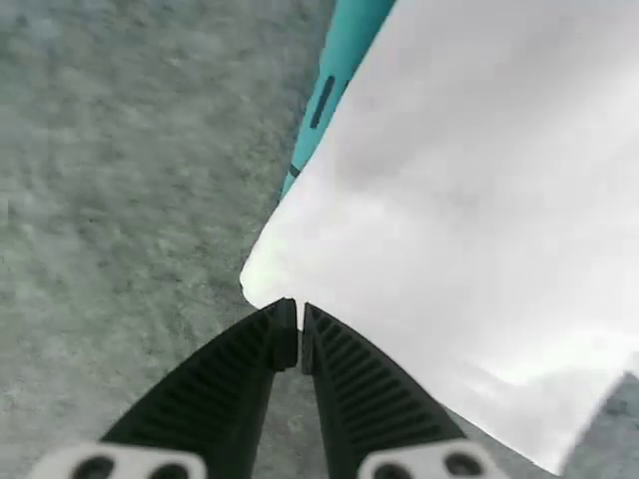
Prompt: Please verify whether the lens is less than 10 cm from pixel (14, 422).
[1] No
[2] Yes
Response: 1

Prompt: Please verify whether the lens is less than 10 cm from pixel (492, 410).
[1] Yes
[2] No
Response: 2

Prompt: Please verify whether the lens is less than 47 cm from pixel (594, 446).
[1] No
[2] Yes
Response: 2

Prompt: Please verify whether the lens is less than 8.9 cm from pixel (153, 204).
[1] No
[2] Yes
Response: 1

Prompt: Please verify whether the lens is less than 10 cm from pixel (101, 58).
[1] Yes
[2] No
Response: 2

Prompt: Please verify whether the lens is less than 40 cm from pixel (67, 263).
[1] Yes
[2] No
Response: 1

